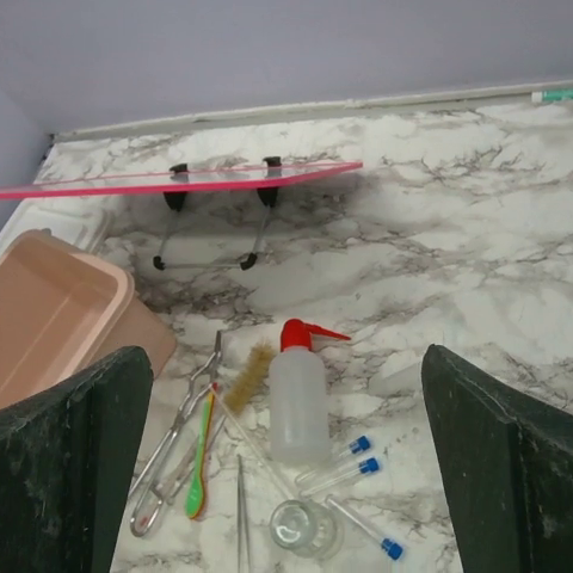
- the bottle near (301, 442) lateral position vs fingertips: 0.4 cm to the right.
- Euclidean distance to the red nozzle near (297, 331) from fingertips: 41.2 cm.
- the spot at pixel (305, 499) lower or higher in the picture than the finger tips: Lower.
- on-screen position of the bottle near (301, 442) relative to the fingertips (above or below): Below.
